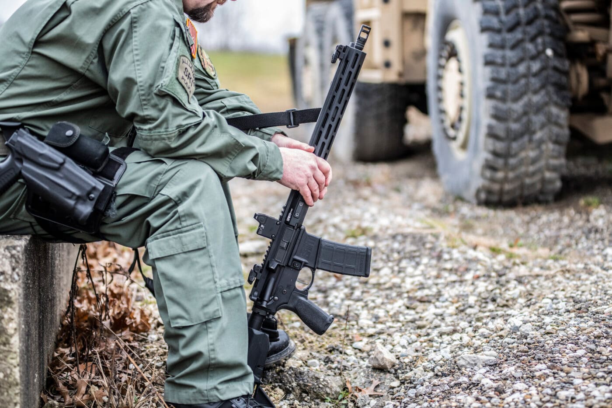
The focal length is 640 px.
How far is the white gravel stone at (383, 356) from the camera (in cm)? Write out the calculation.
Edges: (375, 344), (398, 362)
Actual size ~ 10.5 cm
Apparent size = sqrt((398 - 375)**2 + (362 - 344)**2) = 29 px
Depth = focal length * actual size / apparent size = 640 * 10.5 / 29 = 231.7 cm
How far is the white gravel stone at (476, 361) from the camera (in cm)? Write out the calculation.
Edges: (456, 361), (497, 361)
Actual size ~ 14.0 cm
Apparent size = 497 - 456 = 41 px
Depth = focal length * actual size / apparent size = 640 * 14.0 / 41 = 218.5 cm
